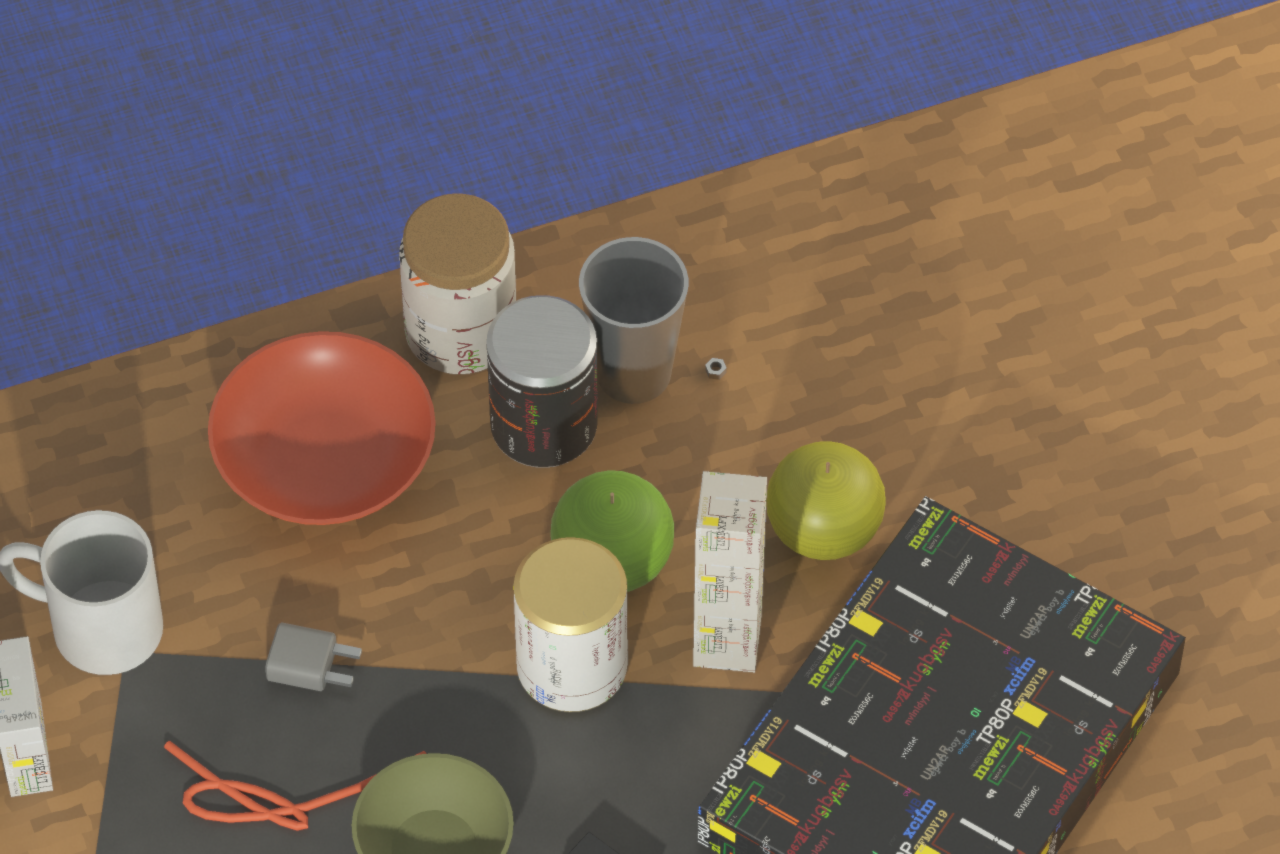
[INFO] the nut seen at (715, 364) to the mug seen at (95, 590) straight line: 0.46 meters
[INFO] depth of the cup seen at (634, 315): 3.52 meters
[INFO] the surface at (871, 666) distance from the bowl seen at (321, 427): 0.43 meters
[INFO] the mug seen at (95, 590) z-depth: 3.43 meters
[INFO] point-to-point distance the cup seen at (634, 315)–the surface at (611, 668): 0.29 meters
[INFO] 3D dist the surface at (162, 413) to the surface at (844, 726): 0.54 meters
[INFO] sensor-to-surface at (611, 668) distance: 3.35 meters
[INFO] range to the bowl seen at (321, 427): 3.50 meters
